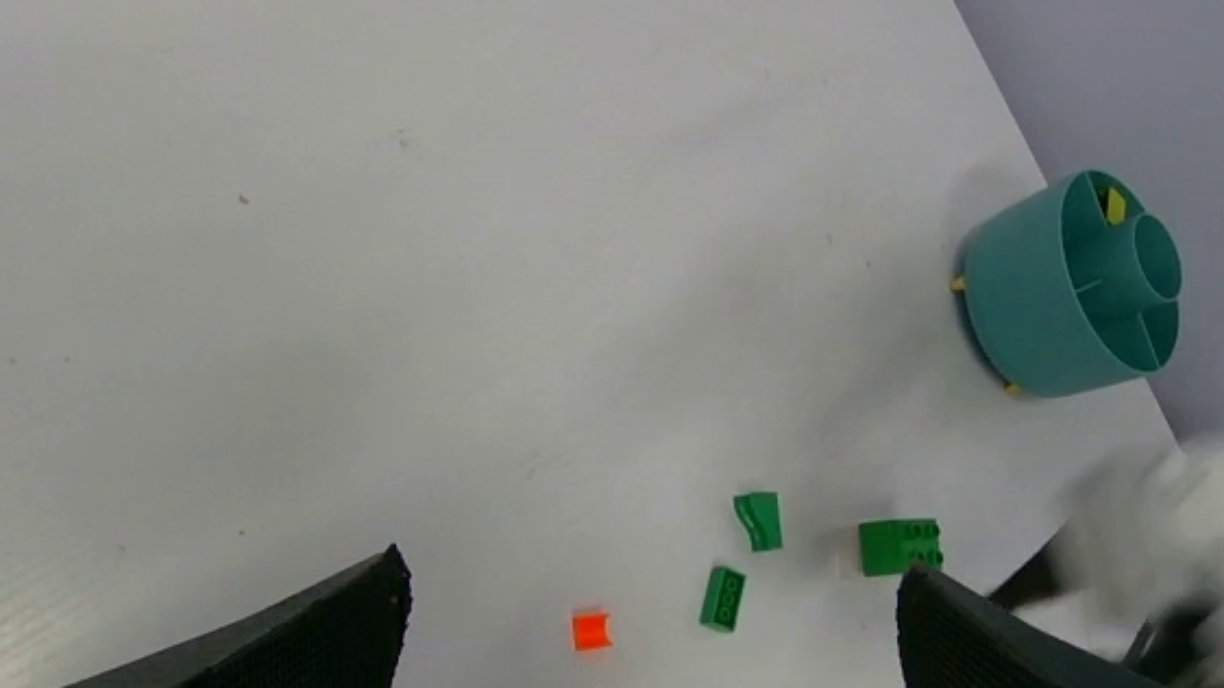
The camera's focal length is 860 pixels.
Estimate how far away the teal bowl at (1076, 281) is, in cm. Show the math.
Real size ≈ 14.6 cm
Edges: (975, 342), (1172, 244)
Apparent size = √((1172 − 975)² + (342 − 244)²) = 220 px
Distance from the camera = focal length × real size / apparent size = 860 × 14.6 / 220 = 57.1 cm
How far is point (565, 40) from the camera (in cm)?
46.7
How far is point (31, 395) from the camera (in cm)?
30.2
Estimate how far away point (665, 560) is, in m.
0.441
